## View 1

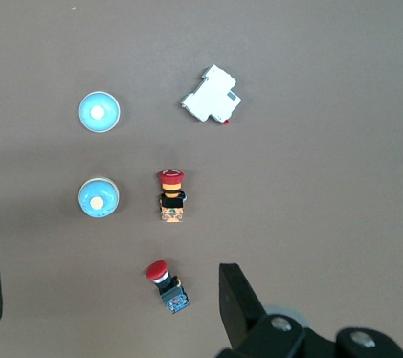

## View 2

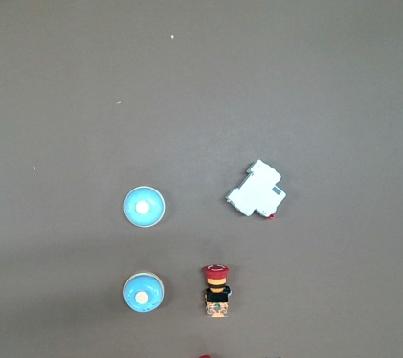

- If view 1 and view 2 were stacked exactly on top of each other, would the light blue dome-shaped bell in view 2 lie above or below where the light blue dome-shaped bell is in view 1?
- Below
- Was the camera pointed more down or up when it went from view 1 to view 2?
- Up
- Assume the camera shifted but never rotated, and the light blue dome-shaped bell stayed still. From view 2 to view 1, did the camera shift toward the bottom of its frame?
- Yes
